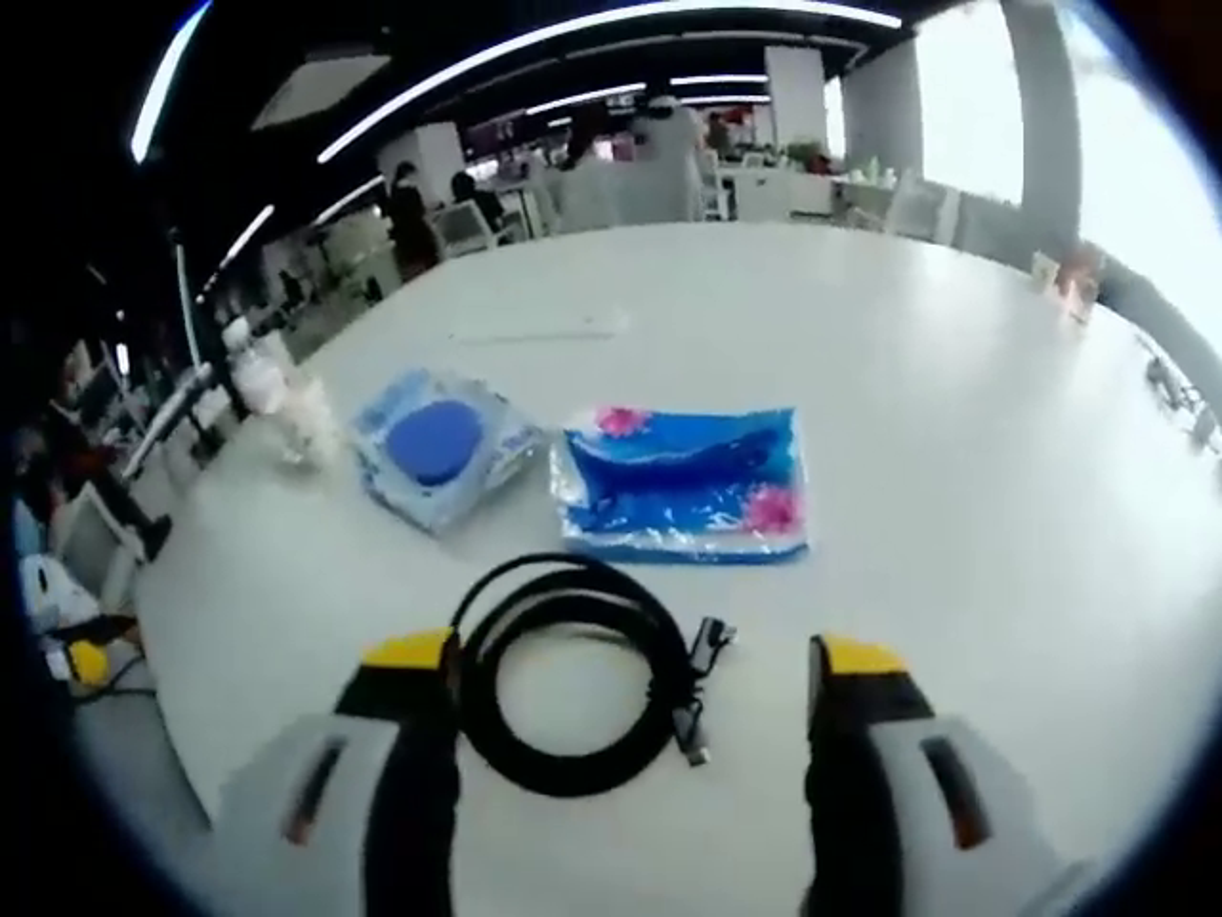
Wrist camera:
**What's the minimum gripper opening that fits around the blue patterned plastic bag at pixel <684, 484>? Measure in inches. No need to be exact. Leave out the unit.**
5

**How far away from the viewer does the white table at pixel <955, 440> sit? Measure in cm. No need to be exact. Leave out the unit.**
22

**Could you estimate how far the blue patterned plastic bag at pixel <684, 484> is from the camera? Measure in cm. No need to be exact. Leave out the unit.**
22

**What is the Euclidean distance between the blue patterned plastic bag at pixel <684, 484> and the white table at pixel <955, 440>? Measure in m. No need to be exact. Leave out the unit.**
0.21

